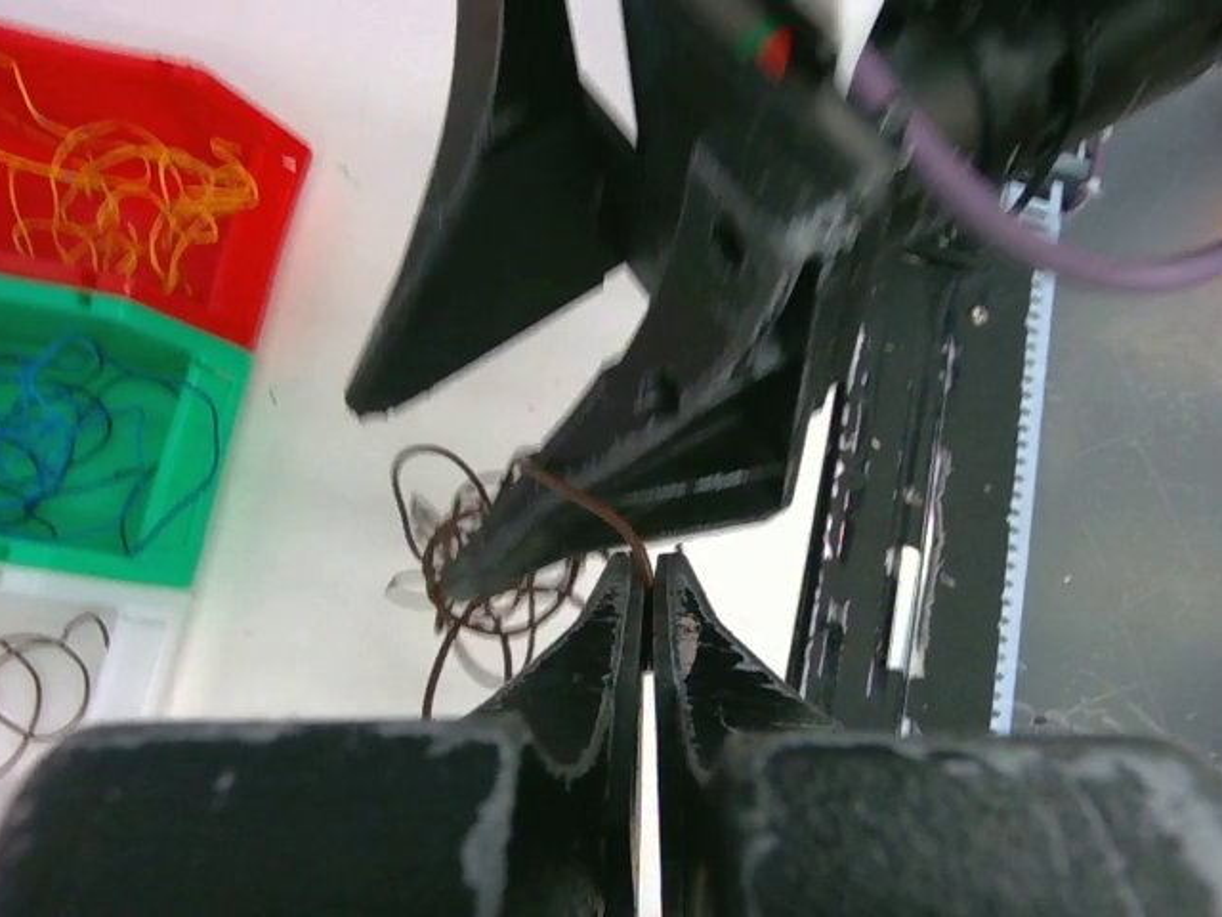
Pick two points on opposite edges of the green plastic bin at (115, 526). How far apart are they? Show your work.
Real size: about 12.1 cm
Opposite edges: (3, 562), (48, 285)
Size in pixels = sqrt((48 - 3)^2 + (562 - 285)^2) = 281 px
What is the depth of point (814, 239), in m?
0.107
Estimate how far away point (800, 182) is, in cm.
10.7
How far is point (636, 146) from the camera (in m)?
0.163
